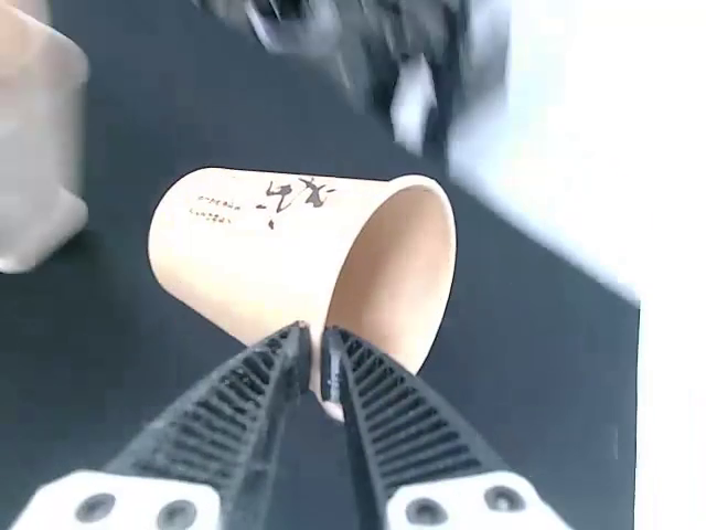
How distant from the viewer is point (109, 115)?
0.382 metres

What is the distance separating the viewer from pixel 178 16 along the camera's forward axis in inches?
17.17

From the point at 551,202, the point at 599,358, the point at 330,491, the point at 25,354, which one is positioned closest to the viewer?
the point at 25,354

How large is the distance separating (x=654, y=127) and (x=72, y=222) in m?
0.773

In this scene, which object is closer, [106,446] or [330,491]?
[106,446]

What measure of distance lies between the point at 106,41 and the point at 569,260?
1.786 ft

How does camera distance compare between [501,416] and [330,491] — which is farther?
[501,416]

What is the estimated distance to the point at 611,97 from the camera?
2.647 feet

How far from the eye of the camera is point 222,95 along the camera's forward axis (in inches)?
17.13

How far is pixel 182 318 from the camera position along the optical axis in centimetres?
36.7

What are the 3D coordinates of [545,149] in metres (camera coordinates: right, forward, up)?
(0.355, 0.901, 0.191)

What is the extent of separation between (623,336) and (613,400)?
9.2 centimetres

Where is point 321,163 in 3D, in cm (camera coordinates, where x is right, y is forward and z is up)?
(-2.4, 46.6, 8.6)

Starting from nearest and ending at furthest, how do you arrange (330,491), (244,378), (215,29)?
(244,378) → (330,491) → (215,29)

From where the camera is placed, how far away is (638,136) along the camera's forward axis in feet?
2.488

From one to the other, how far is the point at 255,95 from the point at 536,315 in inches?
14.64

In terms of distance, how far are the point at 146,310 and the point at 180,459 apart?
29.4 cm

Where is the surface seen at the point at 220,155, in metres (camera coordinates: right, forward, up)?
(-0.106, 0.417, 0.084)

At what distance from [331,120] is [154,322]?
0.829 ft

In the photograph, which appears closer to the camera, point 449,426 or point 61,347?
point 449,426

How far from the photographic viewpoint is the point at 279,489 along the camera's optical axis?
14.39 inches

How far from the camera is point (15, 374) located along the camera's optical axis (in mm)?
308

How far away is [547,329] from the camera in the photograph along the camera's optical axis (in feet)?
1.818
